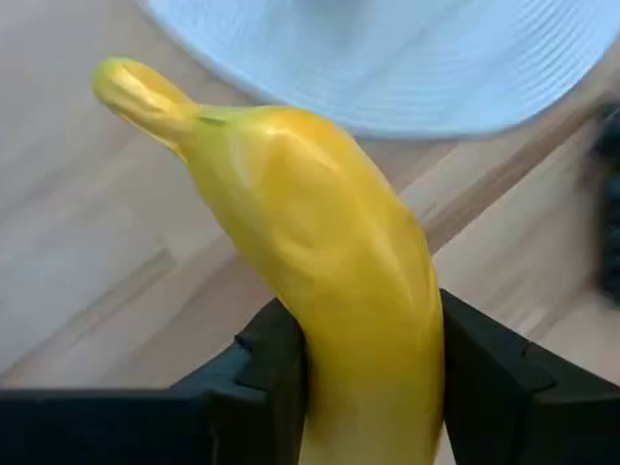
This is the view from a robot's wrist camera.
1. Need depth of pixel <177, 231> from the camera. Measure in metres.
0.225 metres
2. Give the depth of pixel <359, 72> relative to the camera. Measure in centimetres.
23.7 centimetres
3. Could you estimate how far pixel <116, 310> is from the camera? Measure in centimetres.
22.2 centimetres
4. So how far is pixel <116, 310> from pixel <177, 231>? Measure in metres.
0.051 metres
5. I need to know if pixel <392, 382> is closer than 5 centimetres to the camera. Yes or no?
no
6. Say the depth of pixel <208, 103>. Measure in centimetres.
22.3 centimetres
